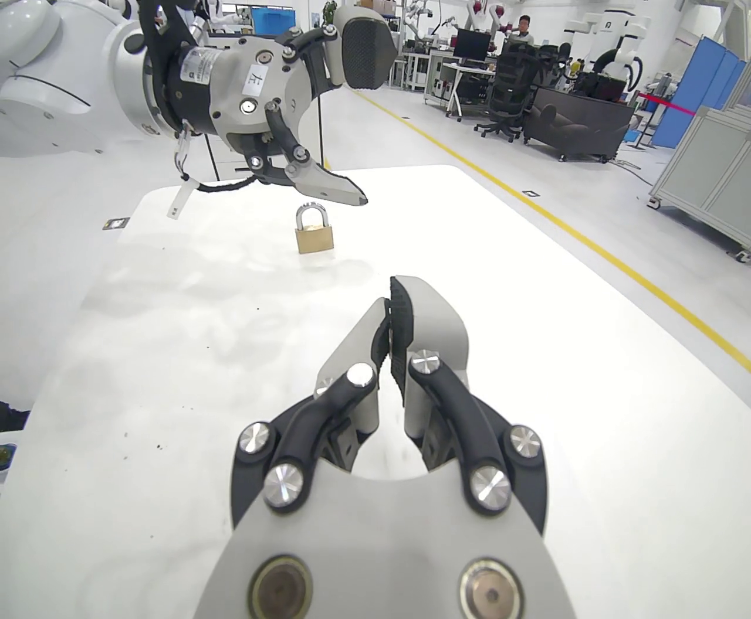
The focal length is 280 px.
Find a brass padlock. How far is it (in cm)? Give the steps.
Position in the image: (311, 237)
Opposite edges: (295, 229), (328, 225)
Apparent size = √((328 - 295)² + (229 - 225)²) = 33 px
Actual size ≈ 4.1 cm
Depth = focal length × actual size / apparent size = 280 × 4.1 / 33 = 34.8 cm
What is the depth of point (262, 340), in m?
0.26
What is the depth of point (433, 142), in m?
3.25
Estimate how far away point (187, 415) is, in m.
0.20
